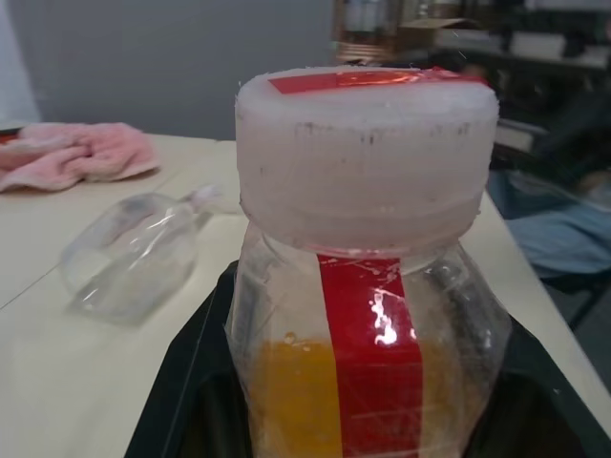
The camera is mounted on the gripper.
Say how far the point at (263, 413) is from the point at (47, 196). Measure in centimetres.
48.0 cm.
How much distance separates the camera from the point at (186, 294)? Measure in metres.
0.287 m.
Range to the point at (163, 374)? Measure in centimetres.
6.0 cm.
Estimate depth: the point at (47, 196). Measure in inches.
17.1 in.
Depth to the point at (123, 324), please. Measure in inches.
10.1 in.
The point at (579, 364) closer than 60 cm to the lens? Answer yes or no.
Yes.
